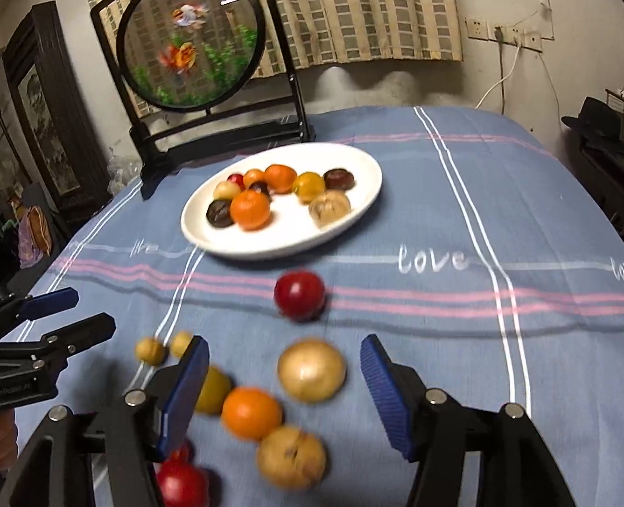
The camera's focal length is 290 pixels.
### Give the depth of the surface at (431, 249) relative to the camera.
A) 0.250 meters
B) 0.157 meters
A

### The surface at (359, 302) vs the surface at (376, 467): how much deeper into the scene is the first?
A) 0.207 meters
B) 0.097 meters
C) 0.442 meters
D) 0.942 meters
B

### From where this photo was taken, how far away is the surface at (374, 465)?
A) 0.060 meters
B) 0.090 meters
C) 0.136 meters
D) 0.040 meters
C

